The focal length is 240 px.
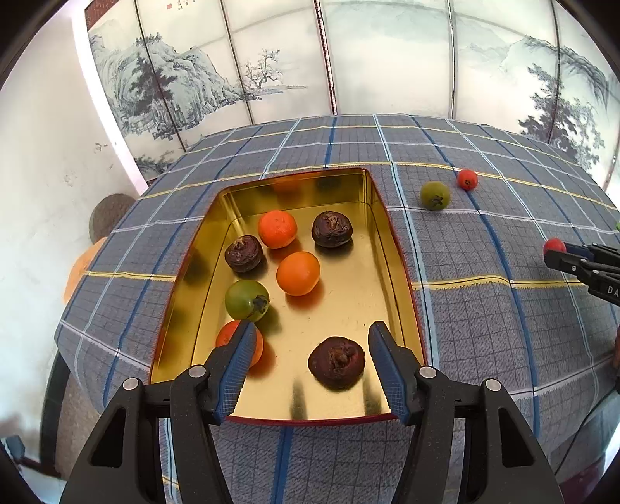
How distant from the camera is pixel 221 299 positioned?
219 millimetres

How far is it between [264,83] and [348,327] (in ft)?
3.730

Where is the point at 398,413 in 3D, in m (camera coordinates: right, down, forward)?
(0.031, 0.053, 0.067)

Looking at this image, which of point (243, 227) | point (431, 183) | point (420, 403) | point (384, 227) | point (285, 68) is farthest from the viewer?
point (285, 68)

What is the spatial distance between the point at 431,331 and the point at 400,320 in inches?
1.10

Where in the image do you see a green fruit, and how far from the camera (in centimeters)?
[435, 195], 23.6 centimeters

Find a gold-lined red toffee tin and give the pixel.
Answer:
[399, 271]

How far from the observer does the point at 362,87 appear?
2.383 ft

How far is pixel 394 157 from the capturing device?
356mm

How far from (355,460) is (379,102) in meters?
1.032

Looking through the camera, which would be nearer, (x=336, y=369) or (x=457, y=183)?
(x=336, y=369)

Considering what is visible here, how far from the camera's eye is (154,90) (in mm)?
875

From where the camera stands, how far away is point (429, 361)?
0.495 ft

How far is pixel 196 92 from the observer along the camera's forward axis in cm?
92.4

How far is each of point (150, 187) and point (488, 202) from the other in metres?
0.683

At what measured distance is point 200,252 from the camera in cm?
21.4

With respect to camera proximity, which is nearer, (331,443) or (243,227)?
(331,443)

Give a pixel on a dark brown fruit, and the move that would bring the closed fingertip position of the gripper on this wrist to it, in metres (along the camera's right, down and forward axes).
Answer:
(336, 361), offset (0.017, 0.029, 0.012)

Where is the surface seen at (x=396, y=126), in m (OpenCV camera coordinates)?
(0.197, -0.316, 0.463)

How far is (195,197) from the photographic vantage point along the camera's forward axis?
0.369 m

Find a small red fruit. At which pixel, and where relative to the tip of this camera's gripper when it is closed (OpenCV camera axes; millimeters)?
(467, 179), offset (215, -149, 131)
